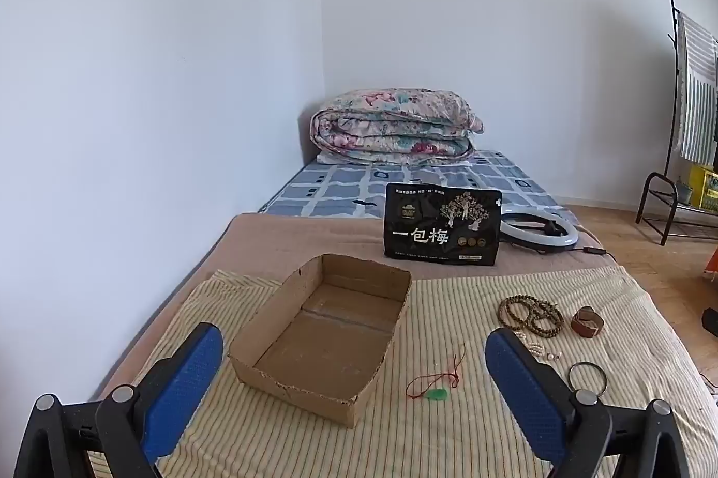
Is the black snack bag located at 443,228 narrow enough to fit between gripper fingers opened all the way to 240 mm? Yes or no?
yes

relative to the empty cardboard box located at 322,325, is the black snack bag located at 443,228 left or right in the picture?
right

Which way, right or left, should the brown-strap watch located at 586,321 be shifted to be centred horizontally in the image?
left

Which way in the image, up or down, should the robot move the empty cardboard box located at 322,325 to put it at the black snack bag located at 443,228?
up

